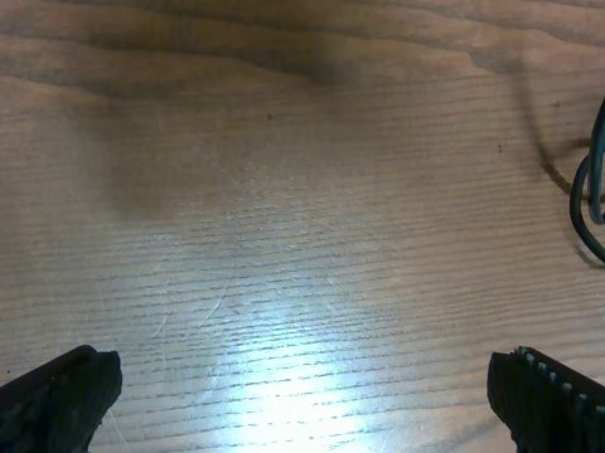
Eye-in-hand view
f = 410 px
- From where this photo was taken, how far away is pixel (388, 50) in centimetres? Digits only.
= 19.1
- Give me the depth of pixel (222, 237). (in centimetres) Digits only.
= 19.1
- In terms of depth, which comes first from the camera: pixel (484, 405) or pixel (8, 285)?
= pixel (8, 285)
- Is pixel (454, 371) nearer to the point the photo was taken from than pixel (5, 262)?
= no
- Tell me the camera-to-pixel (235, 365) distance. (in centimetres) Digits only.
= 20.1
